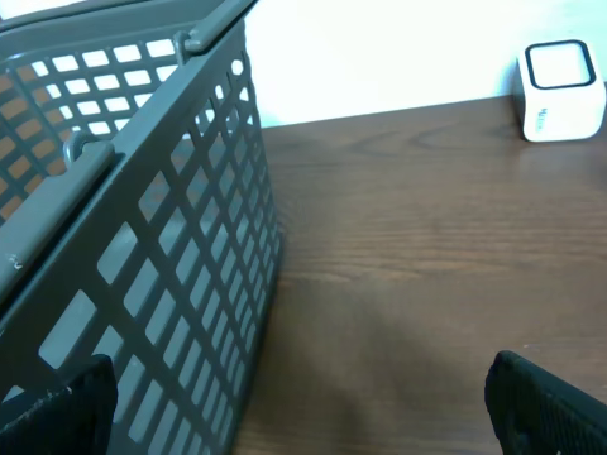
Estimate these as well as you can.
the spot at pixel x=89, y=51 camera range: 39 cm.
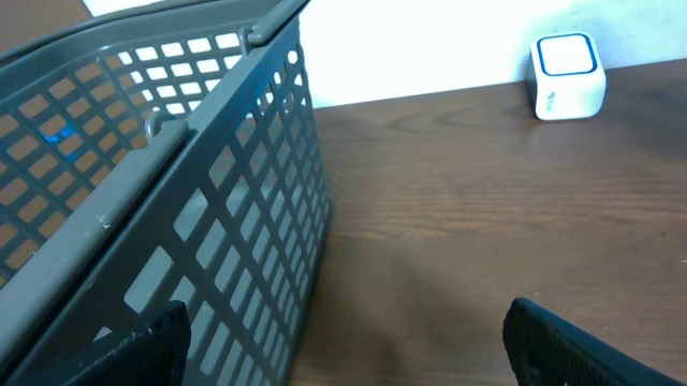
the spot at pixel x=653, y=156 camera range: 44 cm.
